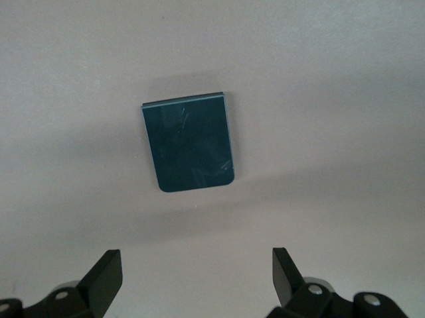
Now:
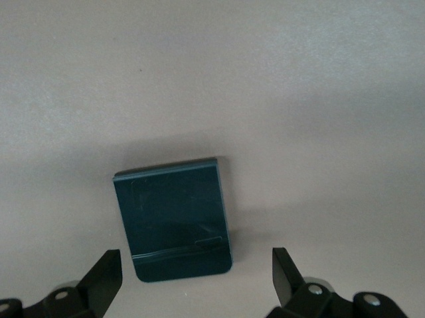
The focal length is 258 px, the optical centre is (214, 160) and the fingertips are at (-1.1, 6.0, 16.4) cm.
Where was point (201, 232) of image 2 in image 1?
[210, 151]
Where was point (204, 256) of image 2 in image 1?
[212, 170]
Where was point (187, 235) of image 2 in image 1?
[199, 154]
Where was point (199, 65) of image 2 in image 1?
[211, 14]
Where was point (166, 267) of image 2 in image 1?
[182, 179]
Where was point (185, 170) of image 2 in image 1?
[199, 101]
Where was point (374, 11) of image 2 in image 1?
out of view
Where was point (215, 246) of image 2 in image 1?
[221, 164]
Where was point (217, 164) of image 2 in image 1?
[225, 96]
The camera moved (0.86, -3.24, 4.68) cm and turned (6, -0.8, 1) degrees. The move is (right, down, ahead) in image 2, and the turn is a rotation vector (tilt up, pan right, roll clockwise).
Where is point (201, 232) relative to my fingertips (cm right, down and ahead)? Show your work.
Same point in image 1: (210, 151)
Lens distortion: small
Without the rotation = (210, 151) rotated by (-6, 0.8, -1) degrees = (214, 178)
Disparity in y = 178 - 232 = -54 px
Pixels from centre = 178 - 160 = 18 px
Depth = (focal length * move down - pixels from centre * move ahead) / disparity = (258 * (-3.24) - 18 * 4.68) / (-54) = (-835.92 - 84.24) / (-54) = -920.16 / (-54) = 17.0 cm
Right of the camera = (x - centre x) * depth / focal length = (201 - 214) * 17.0 / 258 = -0.9 cm
Down from the camera = (y - centre y) * depth / focal length = (232 - 160) * 17.0 / 258 = 4.7 cm
Offset = (right, down, depth) - fingertips = (-0.9, 4.7, 17.0) - (-1.1, 6.0, 16.4) = (0.2, -1.3, 0.6) cm
Would the fingertips close on that exact spot? maybe
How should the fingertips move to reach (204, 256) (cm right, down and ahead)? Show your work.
Same point in image 1: (212, 170)
Lens distortion: small
Without the rotation = (212, 170) rotated by (-6, 0.8, -1) degrees = (216, 197)
Disparity in y = 197 - 256 = -59 px
Pixels from centre = 197 - 160 = 37 px
Depth = (focal length * move down - pixels from centre * move ahead) / disparity = (258 * (-3.24) - 37 * 4.68) / (-59) = (-835.92 - 173.16) / (-59) = -1009.08 / (-59) = 17.1 cm
Right of the camera = (x - centre x) * depth / focal length = (204 - 214) * 17.1 / 258 = -0.7 cm
Down from the camera = (y - centre y) * depth / focal length = (256 - 160) * 17.1 / 258 = 6.4 cm
Offset = (right, down, depth) - fingertips = (-0.7, 6.4, 17.1) - (-1.1, 6.0, 16.4) = (0.4, 0.4, 0.7) cm
Would the fingertips close on that exact spot? maybe
